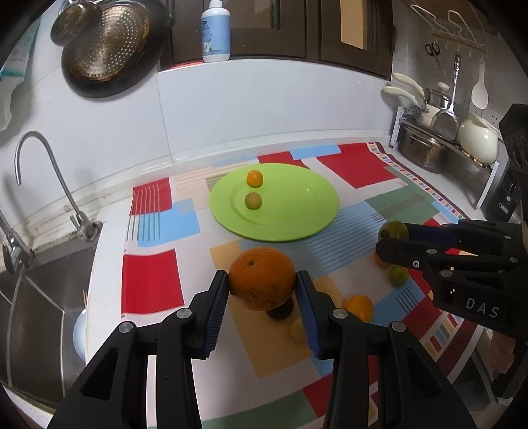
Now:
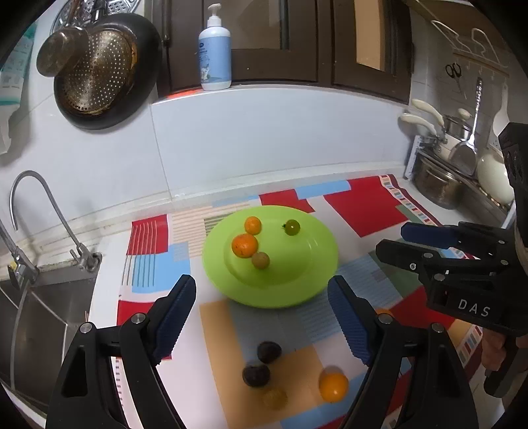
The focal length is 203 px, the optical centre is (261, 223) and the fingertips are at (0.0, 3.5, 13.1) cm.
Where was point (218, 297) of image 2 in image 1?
[229, 239]
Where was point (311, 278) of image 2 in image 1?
[316, 217]
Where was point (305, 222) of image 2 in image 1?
[305, 175]
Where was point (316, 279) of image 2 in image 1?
[321, 216]
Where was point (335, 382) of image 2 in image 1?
[359, 306]
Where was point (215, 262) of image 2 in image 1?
[223, 208]
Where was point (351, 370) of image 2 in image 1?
[373, 295]
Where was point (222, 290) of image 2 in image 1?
[233, 230]
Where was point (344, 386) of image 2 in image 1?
[368, 309]
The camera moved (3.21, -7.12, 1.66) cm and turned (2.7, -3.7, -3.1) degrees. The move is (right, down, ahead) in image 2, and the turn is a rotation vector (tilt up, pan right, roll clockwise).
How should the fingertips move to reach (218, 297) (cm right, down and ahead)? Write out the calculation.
In image 1: (229, 239)
Lens distortion: too large to triangulate
Depth ≈ 27.4 cm
Right of the camera ≈ -6.2 cm
Down from the camera ≈ 10.6 cm
From the fingertips = (right, down, depth) - fingertips = (-6.2, 10.6, 27.4) - (0.0, 3.5, 13.1) = (-6.2, 7.1, 14.3) cm
Would the fingertips close on that exact spot? no
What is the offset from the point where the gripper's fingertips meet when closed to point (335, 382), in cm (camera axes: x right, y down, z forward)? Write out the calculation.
In image 1: (359, 306)
Lens distortion: too large to triangulate
Depth ≈ 15.4 cm
Right of the camera ≈ 7.7 cm
Down from the camera ≈ 16.5 cm
From the fingertips = (right, down, depth) - fingertips = (7.7, 16.5, 15.4) - (0.0, 3.5, 13.1) = (7.7, 13.0, 2.3) cm
Would the fingertips close on that exact spot? no
